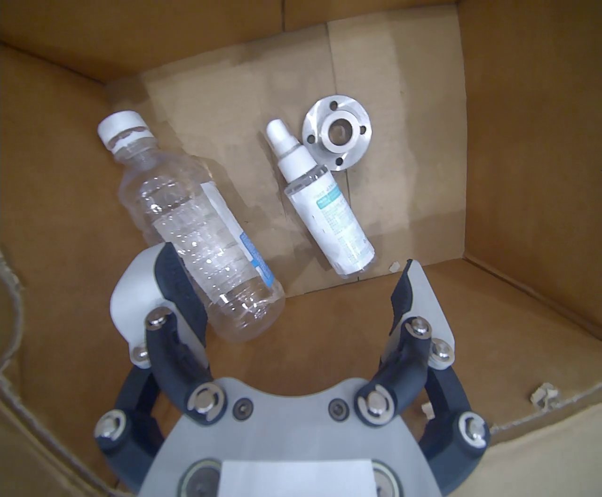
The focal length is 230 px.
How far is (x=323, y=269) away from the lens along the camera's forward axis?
0.228 meters

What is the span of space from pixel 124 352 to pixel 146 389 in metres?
0.085

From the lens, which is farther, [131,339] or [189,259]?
[189,259]

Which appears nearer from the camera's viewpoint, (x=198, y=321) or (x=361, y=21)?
(x=198, y=321)

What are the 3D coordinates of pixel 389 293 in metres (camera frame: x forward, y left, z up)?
(0.205, -0.089, -0.039)

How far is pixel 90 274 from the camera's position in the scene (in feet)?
0.406

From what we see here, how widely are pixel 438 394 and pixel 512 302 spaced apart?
14.1 centimetres

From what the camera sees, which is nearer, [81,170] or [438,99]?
[81,170]

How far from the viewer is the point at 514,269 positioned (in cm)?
17.1

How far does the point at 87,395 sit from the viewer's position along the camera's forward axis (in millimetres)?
107

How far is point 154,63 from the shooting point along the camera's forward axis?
0.153 m

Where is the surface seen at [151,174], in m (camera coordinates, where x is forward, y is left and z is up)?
(0.139, 0.089, 0.048)

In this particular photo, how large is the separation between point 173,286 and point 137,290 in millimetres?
14

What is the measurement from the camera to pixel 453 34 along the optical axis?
16.1 cm

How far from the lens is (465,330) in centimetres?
14.6

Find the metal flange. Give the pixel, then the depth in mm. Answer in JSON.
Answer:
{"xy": [336, 130], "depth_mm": 175}

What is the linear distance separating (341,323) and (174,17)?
9.03 inches

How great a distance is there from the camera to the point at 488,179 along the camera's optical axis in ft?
0.581
